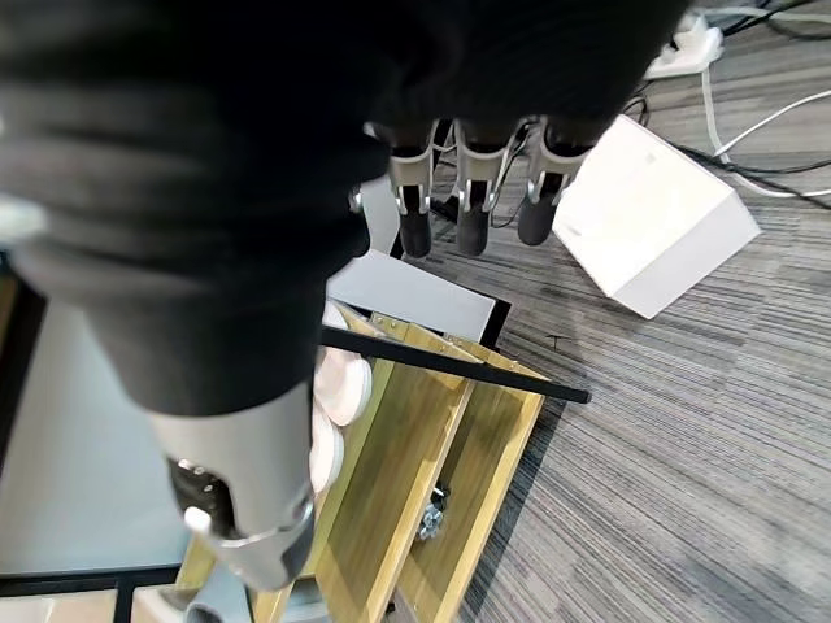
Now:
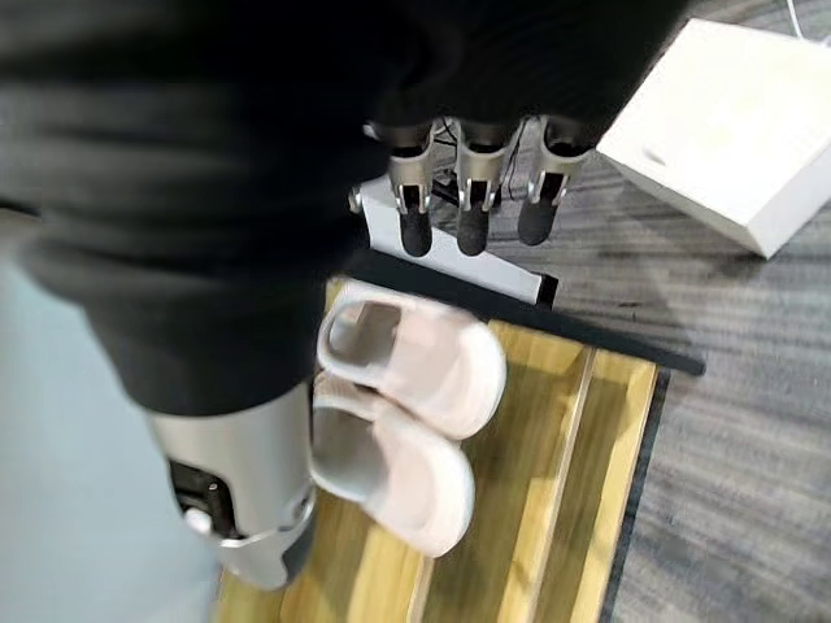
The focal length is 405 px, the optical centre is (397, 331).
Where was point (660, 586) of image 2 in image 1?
[529, 557]
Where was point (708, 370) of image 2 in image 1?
[592, 399]
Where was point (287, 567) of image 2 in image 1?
on the gripper
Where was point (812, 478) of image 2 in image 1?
[639, 495]
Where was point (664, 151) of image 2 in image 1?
[580, 225]
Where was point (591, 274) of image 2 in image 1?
[533, 305]
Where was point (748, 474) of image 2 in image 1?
[600, 484]
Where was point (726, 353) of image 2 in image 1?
[607, 389]
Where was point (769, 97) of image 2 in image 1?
[649, 199]
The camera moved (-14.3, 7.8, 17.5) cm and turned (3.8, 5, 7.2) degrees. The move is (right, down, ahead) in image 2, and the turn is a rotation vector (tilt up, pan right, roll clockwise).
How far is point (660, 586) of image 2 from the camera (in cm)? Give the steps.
In image 1: (529, 557)
Lens distortion: small
Corrected for the turn = (529, 557) rotated by (-3.8, -5, -7.2) degrees = (524, 570)
Shift in x = 524 - 660 = -136 px
Pixels from centre = 524 - 397 = 127 px
Depth = (focal length × move right - pixels from centre × move ahead) / shift = (405 × (-14.3) - 127 × 17.5) / (-136) = (-5791.5 - 2222.5) / (-136) = -8014 / (-136) = 58.9 cm
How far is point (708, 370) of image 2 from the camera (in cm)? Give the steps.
In image 1: (592, 399)
Lens distortion: small
Corrected for the turn = (592, 399) rotated by (-3.8, -5, -7.2) degrees = (560, 401)
Shift in x = 560 - 708 = -148 px
Pixels from centre = 560 - 397 = 163 px
Depth = (focal length × move right - pixels from centre × move ahead) / shift = (405 × (-14.3) - 163 × 17.5) / (-148) = (-5791.5 - 2852.5) / (-148) = -8644 / (-148) = 58.4 cm
